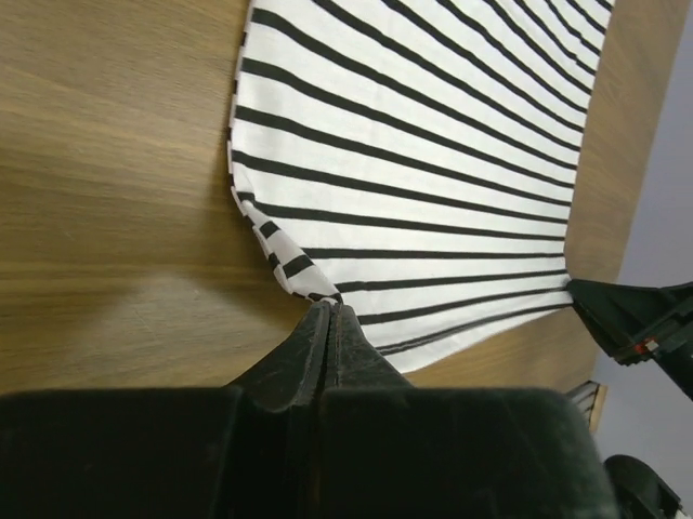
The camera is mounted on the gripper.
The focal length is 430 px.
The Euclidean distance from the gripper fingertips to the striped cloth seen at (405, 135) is 13.8 cm.
